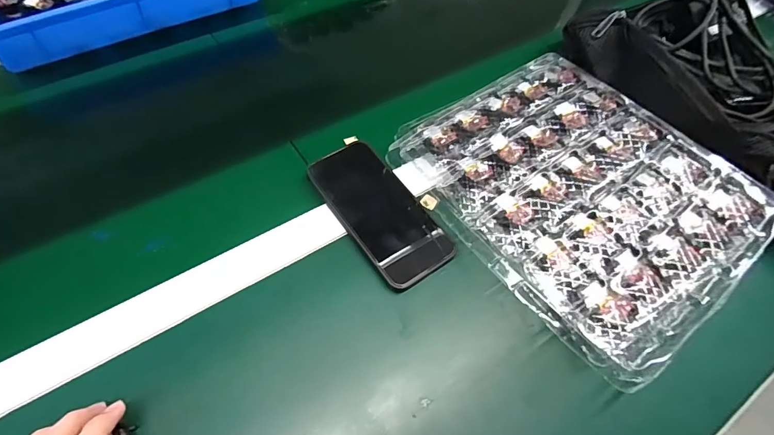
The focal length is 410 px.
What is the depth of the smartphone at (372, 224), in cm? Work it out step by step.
Edges: (331, 153), (427, 275)
True size across the line of sight ~ 15.5 cm
Size in pixels = sqrt((427 - 331)**2 + (275 - 153)**2) = 155 px
Distance = focal length * true size / size in pixels = 410 * 15.5 / 155 = 41.0 cm
